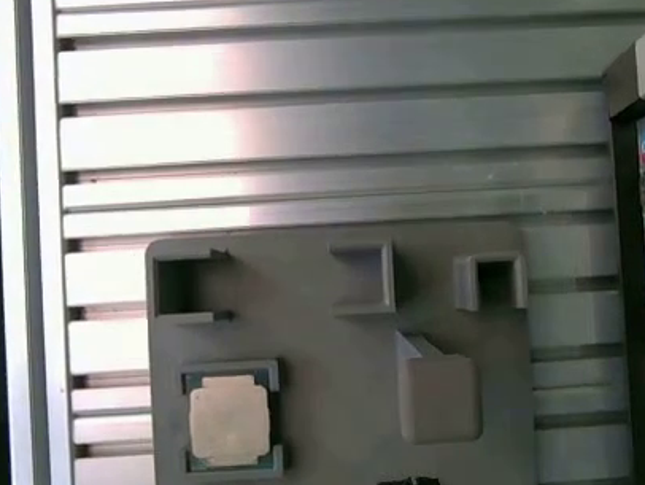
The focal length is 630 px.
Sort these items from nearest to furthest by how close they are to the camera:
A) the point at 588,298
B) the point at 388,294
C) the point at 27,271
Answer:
the point at 388,294
the point at 588,298
the point at 27,271

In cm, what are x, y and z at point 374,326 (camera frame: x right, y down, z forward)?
(3.0, 4.9, 36.1)

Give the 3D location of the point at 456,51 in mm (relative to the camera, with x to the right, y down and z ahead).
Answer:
(80, -114, 374)

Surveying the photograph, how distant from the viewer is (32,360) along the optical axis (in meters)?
0.38

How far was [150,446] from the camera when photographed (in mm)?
371

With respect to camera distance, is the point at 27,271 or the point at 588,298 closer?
the point at 588,298

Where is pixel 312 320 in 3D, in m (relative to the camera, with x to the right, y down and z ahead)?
(-0.005, 0.045, 0.363)

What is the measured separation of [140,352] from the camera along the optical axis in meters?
0.38

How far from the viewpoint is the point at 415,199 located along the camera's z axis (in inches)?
14.56

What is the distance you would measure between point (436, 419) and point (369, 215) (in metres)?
0.17

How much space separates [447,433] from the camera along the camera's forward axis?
0.22m

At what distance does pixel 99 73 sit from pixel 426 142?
0.650 ft

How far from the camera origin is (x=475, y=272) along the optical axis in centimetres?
32.0

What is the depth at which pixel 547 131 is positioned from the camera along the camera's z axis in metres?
0.37

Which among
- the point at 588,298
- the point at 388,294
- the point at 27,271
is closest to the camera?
the point at 388,294

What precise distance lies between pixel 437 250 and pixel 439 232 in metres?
0.01

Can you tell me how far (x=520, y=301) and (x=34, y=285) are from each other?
280 mm

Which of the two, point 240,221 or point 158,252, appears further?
point 240,221

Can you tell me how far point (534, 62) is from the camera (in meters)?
0.37

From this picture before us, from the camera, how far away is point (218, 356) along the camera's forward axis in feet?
1.20

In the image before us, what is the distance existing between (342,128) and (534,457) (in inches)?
8.73

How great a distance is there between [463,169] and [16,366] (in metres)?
0.29

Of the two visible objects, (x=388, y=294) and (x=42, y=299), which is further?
(x=42, y=299)
